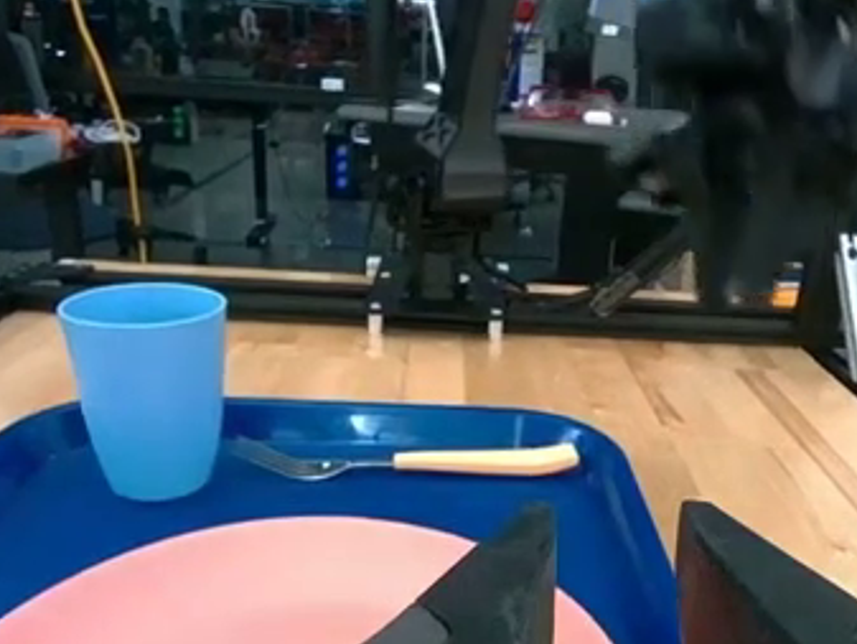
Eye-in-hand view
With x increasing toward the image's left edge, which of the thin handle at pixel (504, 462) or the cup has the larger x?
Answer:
the cup
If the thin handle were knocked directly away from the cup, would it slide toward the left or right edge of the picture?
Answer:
right
